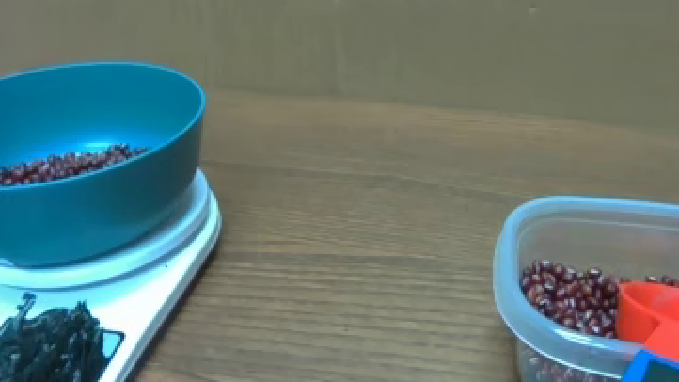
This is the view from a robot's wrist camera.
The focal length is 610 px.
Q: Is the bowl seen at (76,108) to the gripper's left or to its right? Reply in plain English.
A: With respect to the fingers, the bowl seen at (76,108) is located on the left.
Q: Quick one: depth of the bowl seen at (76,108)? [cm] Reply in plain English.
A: The distance from the camera to the bowl seen at (76,108) is 43.1 cm.
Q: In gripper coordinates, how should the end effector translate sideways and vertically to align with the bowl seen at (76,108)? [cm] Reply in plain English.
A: Aligning the claw with the bowl seen at (76,108) in the end effector's frame takes 23.4 cm left and 10.2 cm down.
